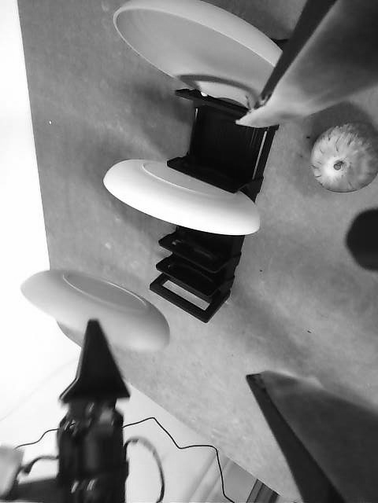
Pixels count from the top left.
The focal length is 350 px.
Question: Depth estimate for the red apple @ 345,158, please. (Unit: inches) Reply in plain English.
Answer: The distance between the lens and the red apple @ 345,158 is 2 inches.

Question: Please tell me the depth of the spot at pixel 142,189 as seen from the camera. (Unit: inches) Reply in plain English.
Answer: Relative to the camera, the spot at pixel 142,189 sits at a depth of 14 inches.

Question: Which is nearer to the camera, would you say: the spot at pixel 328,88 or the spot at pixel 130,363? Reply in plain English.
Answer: The spot at pixel 328,88 and the spot at pixel 130,363 differ in depth, and the closer of them is the spot at pixel 328,88.

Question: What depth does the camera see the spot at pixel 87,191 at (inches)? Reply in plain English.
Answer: The estimated depth of the spot at pixel 87,191 from the camera is 28 inches.

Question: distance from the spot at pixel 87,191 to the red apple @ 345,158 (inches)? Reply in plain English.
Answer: The estimated distance from the red apple @ 345,158 to the spot at pixel 87,191 is 27 inches.

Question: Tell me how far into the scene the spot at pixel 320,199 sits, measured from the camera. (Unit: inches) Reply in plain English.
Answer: The z-distance from the camera to the spot at pixel 320,199 is 3 inches.

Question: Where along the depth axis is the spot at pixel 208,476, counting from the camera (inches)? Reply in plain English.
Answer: From the viewpoint of this photo, the spot at pixel 208,476 is 52 inches away.

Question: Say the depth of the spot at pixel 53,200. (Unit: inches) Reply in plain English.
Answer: The distance between the lens and the spot at pixel 53,200 is 31 inches.

